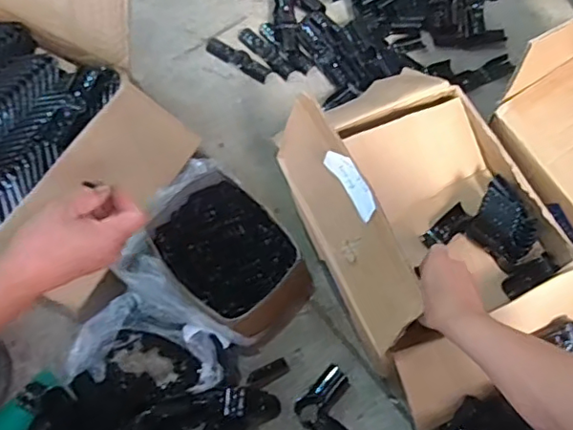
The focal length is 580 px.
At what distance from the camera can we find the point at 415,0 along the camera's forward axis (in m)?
0.986

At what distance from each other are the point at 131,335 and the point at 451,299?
46.8cm

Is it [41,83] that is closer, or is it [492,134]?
[492,134]

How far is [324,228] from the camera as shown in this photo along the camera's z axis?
0.712m

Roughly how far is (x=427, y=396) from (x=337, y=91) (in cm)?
52.9

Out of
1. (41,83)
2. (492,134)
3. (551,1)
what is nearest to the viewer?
(492,134)

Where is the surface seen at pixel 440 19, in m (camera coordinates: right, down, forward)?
(0.278, -0.346, 0.983)

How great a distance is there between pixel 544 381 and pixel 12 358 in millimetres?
691

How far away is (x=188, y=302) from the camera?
0.771m

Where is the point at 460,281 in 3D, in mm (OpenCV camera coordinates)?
(197, 74, 619)

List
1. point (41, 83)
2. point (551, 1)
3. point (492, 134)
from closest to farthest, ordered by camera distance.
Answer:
1. point (492, 134)
2. point (41, 83)
3. point (551, 1)

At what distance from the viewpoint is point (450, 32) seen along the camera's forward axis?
982 millimetres

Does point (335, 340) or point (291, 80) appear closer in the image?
point (335, 340)

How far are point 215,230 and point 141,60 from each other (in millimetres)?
381

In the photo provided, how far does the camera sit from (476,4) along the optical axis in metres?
0.987

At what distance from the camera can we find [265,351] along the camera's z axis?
804 millimetres

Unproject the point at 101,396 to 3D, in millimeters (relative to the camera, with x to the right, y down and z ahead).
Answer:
(-231, 234, 793)

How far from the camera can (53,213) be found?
0.598 meters

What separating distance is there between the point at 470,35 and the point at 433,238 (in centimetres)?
43.2

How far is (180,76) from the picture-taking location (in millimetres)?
1024

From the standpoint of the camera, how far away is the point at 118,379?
0.807m

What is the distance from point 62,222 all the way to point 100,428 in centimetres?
30.6

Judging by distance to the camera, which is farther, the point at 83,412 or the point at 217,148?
the point at 217,148
